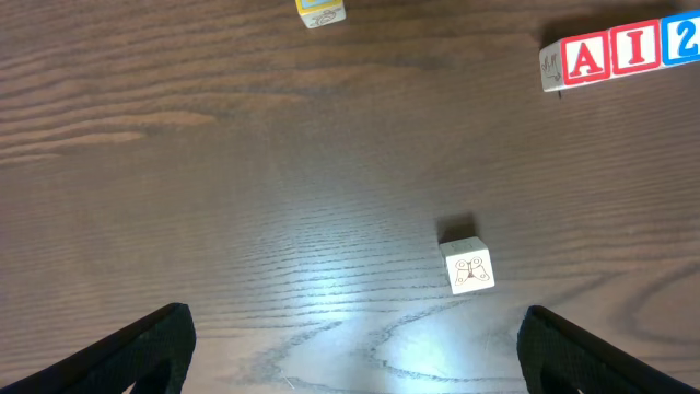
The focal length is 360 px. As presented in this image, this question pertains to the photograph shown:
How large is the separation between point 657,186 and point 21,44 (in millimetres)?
499

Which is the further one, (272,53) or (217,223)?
(217,223)

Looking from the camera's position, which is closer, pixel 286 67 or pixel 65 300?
pixel 286 67

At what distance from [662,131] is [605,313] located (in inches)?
5.67

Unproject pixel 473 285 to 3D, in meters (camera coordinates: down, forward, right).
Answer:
(0.062, 0.251, 0.085)

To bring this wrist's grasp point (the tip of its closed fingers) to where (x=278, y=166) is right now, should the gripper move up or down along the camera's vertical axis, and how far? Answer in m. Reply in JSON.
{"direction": "up", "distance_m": 0.058}

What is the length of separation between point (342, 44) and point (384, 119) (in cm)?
6.3

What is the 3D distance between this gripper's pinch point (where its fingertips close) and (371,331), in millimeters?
215

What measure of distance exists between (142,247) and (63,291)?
0.288ft

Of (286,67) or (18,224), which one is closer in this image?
(286,67)

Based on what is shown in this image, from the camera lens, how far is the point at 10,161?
29.2 cm

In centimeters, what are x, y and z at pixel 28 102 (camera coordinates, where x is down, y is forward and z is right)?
(-7.7, 28.3, -26.1)

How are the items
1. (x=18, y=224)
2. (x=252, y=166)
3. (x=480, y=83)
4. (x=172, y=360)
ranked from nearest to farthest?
(x=172, y=360) < (x=480, y=83) < (x=252, y=166) < (x=18, y=224)

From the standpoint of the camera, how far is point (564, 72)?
223mm

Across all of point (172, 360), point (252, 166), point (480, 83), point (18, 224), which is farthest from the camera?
point (18, 224)

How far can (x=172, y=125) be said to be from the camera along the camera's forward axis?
0.911 feet

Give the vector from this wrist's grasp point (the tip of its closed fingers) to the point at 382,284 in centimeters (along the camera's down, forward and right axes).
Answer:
(3.6, 19.3, 2.4)

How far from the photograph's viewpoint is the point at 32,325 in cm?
31.6

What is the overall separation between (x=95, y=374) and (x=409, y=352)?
27.1cm

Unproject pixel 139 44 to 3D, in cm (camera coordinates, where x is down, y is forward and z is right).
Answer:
(-11.7, 26.9, -16.4)

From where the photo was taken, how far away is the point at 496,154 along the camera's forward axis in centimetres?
26.5

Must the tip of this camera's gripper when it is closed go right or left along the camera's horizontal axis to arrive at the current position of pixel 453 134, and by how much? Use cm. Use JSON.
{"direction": "right", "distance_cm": 7.6}

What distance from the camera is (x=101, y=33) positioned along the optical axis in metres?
0.270

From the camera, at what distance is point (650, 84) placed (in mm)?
250

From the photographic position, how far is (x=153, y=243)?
29.5 cm

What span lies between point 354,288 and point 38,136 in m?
0.286

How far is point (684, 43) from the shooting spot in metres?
0.215
